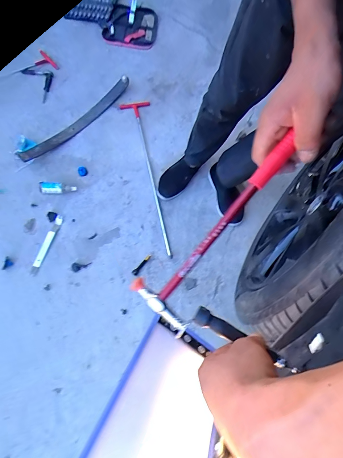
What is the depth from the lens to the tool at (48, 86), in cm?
125.7
